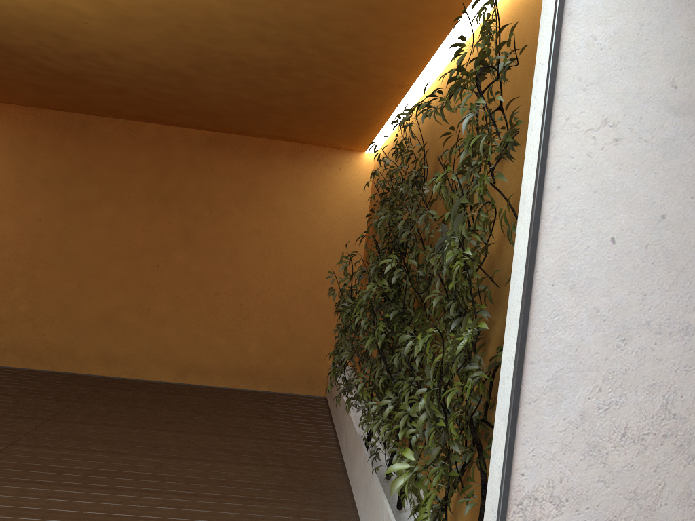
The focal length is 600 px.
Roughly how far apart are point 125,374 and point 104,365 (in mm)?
268

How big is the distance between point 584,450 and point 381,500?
5.97 feet

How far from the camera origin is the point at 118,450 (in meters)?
4.56

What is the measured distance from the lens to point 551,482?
1608mm

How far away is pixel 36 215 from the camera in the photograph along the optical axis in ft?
22.8

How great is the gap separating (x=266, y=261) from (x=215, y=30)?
3654 mm

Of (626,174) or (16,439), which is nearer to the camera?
(626,174)

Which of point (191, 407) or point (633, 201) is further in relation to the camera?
point (191, 407)

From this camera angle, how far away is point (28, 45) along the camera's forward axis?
4.62 metres

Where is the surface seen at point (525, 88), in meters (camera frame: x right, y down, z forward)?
(0.74, -0.71, 2.49)

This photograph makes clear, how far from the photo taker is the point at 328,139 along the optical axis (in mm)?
6813

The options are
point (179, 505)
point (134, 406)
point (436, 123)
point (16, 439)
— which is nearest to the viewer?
point (179, 505)

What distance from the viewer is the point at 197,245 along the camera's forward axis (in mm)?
7117

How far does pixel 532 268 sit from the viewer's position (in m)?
1.59

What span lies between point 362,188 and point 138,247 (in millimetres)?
2748

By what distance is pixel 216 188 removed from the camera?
7.14 metres

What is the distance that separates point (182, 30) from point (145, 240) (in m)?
3.61

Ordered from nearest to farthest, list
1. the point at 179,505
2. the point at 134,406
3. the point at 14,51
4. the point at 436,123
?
the point at 179,505 < the point at 436,123 < the point at 14,51 < the point at 134,406

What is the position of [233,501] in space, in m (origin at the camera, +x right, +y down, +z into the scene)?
(-0.73, 1.55, 3.86)

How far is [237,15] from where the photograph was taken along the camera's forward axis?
3.57 meters

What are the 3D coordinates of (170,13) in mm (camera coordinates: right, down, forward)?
(-1077, -1502, 3665)

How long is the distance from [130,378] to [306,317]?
217 centimetres

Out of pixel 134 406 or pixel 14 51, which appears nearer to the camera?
pixel 14 51
